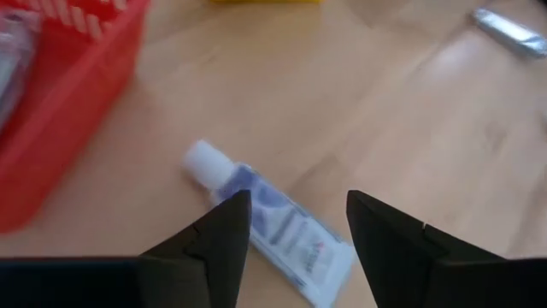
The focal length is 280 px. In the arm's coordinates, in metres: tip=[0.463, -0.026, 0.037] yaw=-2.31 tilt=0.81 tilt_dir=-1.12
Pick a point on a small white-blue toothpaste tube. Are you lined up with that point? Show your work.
Small white-blue toothpaste tube: at (282, 235)
Spot straight below the gripper: (283, 213)
Error right in the image ≈ 0.000 m
Error up in the image ≈ -0.010 m
Image right, in the arm's axes = (cos(yaw), sin(yaw)) = (cos(-2.31), sin(-2.31)) = (-0.674, -0.739)
Image up, in the arm's axes = (-sin(yaw), cos(yaw)) = (0.739, -0.674)
Move = error right * image right + error up * image up = 0.000 * (-0.674, -0.739) + (-0.010) * (0.739, -0.674) = (-0.007, 0.007) m
Goal = tip + move = (0.463, -0.026) + (-0.007, 0.007) = (0.456, -0.019) m
Distance to move = sqrt((-0.007)^2 + 0.007^2) = 0.010 m
Lined up (within 0.02 m)? 0.010 < 0.02, so yes
